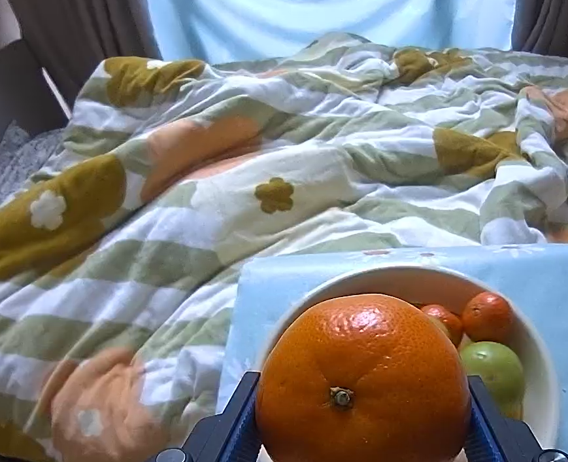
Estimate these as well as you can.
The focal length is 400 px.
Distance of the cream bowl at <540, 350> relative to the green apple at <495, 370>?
Approx. 4.9 cm
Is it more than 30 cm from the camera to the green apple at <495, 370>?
No
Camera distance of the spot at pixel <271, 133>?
Approx. 83.6 cm
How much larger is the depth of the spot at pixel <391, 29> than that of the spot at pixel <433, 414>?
Approx. 123.4 cm
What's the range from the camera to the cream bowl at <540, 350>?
Approx. 21.6 cm
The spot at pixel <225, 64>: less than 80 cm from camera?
No
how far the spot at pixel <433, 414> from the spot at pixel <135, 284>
Approx. 60.4 cm
